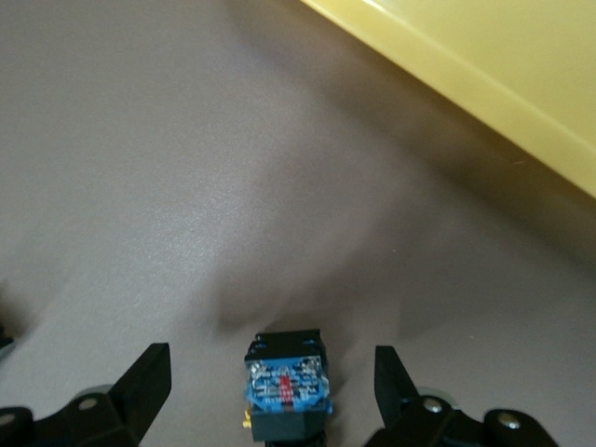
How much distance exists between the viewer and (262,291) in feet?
0.577

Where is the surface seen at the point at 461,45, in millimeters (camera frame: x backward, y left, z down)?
(-156, -71, -79)

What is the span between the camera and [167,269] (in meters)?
0.178

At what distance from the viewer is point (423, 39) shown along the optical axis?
0.424ft

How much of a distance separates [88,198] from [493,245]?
0.196 meters

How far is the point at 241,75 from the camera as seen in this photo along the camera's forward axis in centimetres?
16.5

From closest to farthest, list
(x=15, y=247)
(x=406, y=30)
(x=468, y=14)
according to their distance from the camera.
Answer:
1. (x=406, y=30)
2. (x=468, y=14)
3. (x=15, y=247)

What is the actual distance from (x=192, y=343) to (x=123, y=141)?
0.105m

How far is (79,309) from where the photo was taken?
0.601 feet

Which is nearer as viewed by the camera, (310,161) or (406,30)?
(406,30)

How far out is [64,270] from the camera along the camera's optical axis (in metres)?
0.181

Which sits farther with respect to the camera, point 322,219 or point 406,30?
point 322,219

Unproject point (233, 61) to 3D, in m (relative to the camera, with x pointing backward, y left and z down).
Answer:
(-0.164, 0.031, -0.075)

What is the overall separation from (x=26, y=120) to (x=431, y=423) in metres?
0.214

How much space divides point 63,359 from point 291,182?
151mm

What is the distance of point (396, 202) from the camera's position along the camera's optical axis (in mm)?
167

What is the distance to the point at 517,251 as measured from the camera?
0.543ft

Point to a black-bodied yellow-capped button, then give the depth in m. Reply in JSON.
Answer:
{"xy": [288, 388], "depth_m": 0.150}
